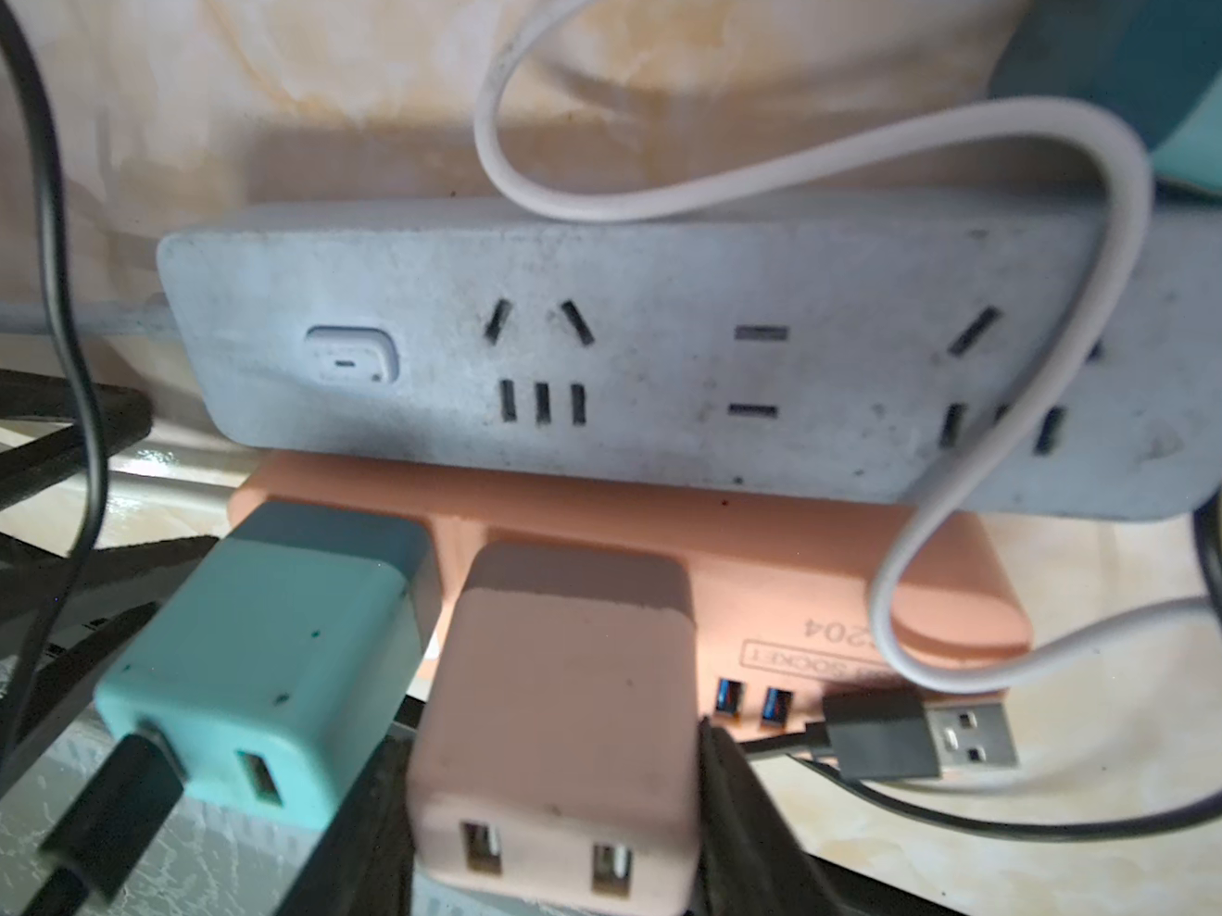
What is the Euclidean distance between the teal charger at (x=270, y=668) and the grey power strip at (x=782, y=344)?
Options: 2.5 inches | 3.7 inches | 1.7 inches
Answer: 3.7 inches
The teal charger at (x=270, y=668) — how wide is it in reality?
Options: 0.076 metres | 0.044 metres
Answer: 0.044 metres
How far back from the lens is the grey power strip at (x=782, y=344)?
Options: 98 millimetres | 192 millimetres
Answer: 98 millimetres
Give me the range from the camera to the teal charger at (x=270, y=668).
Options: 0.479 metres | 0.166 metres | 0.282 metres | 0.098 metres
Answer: 0.098 metres
